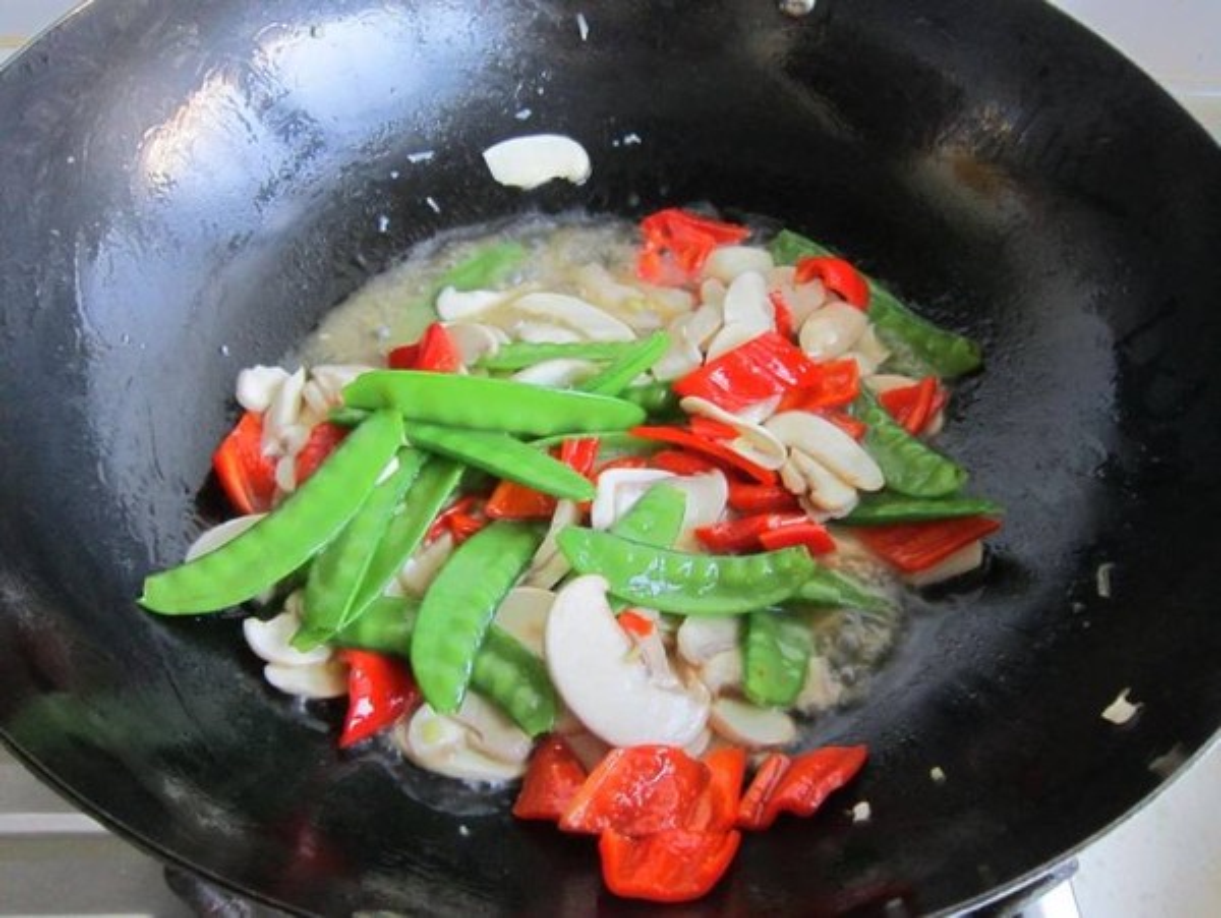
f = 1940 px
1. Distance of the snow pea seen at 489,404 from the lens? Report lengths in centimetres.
Estimated at 50.2 centimetres.
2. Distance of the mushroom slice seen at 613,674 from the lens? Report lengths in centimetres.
Estimated at 46.2 centimetres.
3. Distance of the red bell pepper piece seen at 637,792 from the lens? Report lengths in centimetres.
Estimated at 44.4 centimetres.
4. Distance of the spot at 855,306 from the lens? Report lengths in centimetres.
Estimated at 55.9 centimetres.
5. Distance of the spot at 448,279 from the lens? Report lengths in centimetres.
Estimated at 57.9 centimetres.
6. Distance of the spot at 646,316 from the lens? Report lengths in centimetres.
Estimated at 57.0 centimetres.
